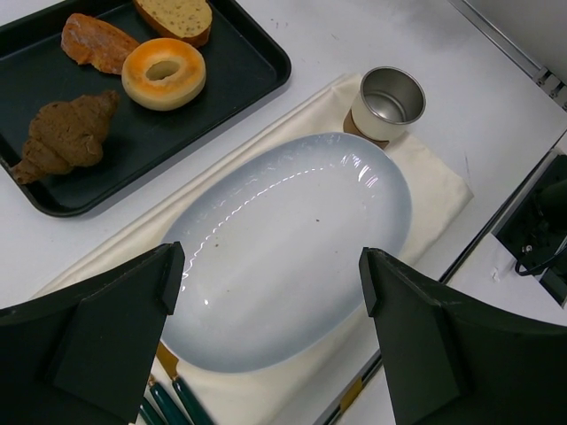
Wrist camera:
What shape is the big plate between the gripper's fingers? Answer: The plate is oval.
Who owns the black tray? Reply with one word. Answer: Unknown
Which sits further from the lens, pixel column 247, row 305 or the plate at pixel column 354, row 177? Answer: the plate at pixel column 354, row 177
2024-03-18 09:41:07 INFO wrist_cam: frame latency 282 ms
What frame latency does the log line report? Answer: The log line reports a frame latency of 282 ms.
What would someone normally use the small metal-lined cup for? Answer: A cup like that is normally used for holding a drink.
From where this photo was taken, how far away is pixel column 128, row 219? Round it. Don't use digits. Answer: thirty-seven centimetres
